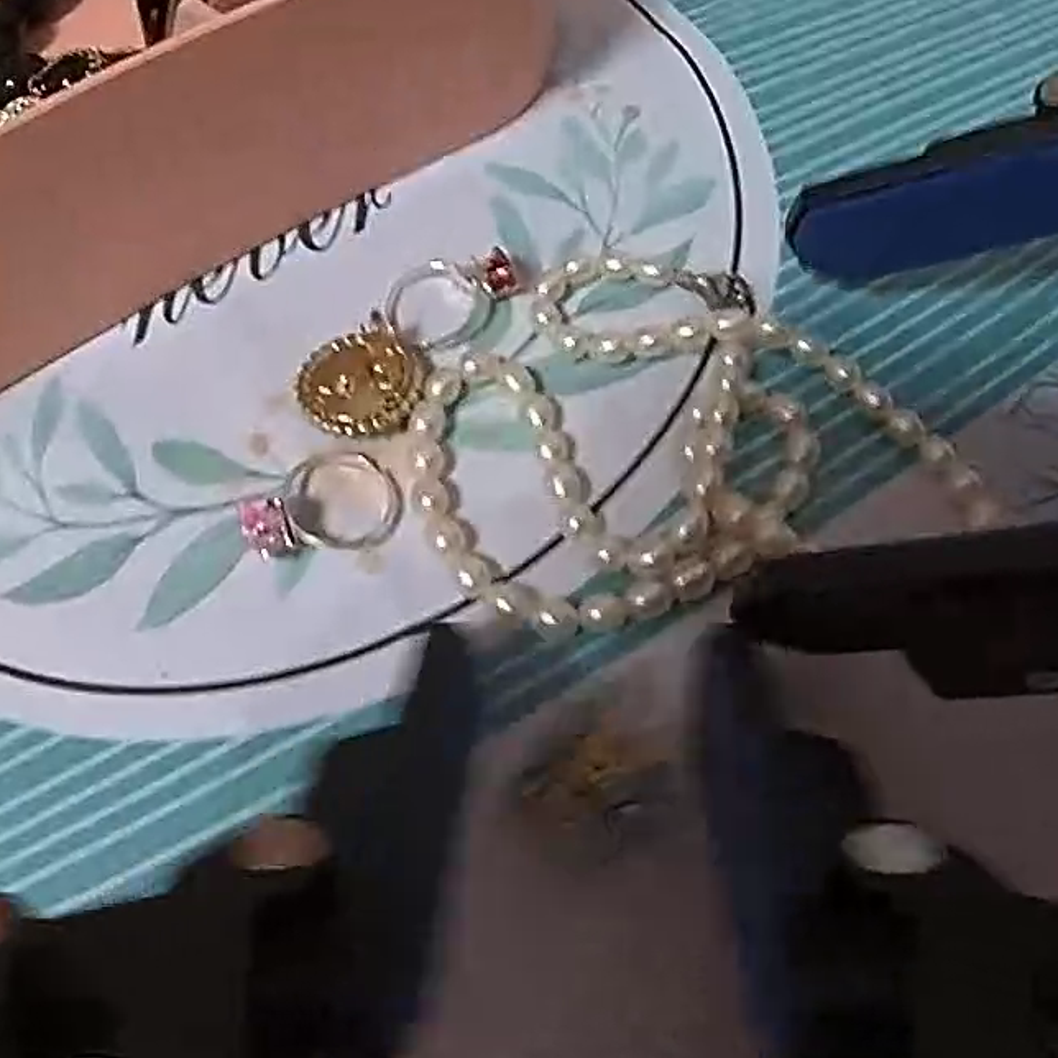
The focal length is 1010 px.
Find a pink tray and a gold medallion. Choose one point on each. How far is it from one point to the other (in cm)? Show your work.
Pink tray: at (314, 92), depth ≈ 15.3 cm
Gold medallion: at (360, 381), depth ≈ 15.2 cm
Offset in the image plane ≈ 4.7 cm
Depth offset = 15.3 − 15.2 = 0.1 cm
Total distance = √(offset in the image plane² + depth offset²) = √(4.7² + 0.1²) = 4.7 cm
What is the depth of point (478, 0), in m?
0.16
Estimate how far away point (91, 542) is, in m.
0.14
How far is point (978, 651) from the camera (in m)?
0.10
